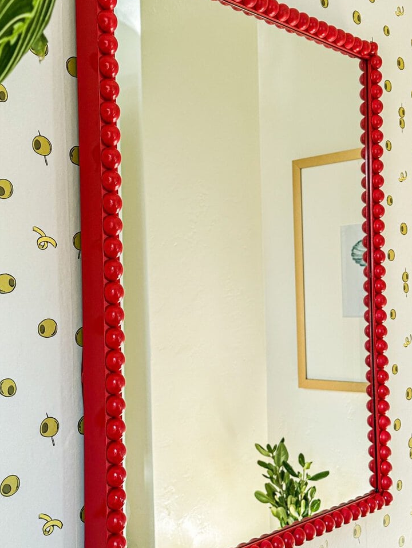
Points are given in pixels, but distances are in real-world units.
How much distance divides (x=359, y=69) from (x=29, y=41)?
1.04 m

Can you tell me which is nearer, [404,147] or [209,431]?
[209,431]

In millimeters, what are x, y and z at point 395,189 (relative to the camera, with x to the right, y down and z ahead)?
(357, -160, 1351)

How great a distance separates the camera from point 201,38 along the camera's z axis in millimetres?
928

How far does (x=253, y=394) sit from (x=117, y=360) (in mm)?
270

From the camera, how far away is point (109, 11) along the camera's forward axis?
79 centimetres

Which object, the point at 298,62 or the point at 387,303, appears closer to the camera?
the point at 298,62

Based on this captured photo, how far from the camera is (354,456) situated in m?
1.17

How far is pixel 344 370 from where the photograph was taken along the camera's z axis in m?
1.17

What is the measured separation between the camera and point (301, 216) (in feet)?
3.62

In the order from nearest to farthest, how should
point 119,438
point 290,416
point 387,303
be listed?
point 119,438 < point 290,416 < point 387,303

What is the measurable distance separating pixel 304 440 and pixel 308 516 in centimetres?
12

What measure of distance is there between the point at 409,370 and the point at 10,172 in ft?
2.98

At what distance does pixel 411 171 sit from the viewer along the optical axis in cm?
141

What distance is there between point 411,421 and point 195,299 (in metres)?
0.67

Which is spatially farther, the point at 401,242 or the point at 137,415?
the point at 401,242

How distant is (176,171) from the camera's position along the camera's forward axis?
886 mm

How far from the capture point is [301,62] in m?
1.11

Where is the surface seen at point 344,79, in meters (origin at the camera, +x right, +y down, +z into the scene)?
(0.23, -0.33, 1.20)

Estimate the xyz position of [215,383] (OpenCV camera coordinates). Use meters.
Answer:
(0.01, 0.14, 0.93)

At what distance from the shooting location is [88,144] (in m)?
0.80

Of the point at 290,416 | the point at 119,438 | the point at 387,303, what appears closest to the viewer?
the point at 119,438

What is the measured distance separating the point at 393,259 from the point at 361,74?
13.6 inches
